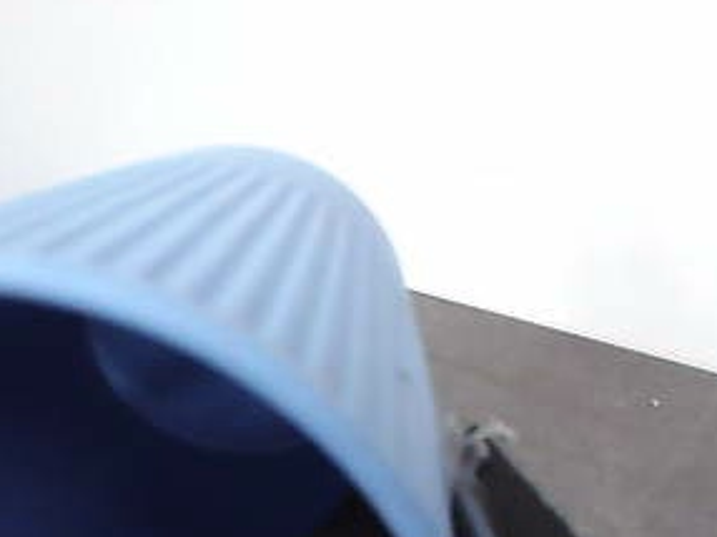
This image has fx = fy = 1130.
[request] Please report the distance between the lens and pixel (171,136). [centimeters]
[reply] Pixel (171,136) sits about 107.2 cm away.
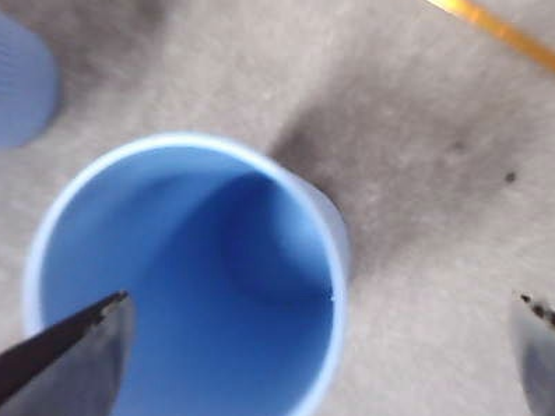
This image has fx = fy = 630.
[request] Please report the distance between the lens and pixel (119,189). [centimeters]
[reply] Pixel (119,189) sits about 18.3 cm away.
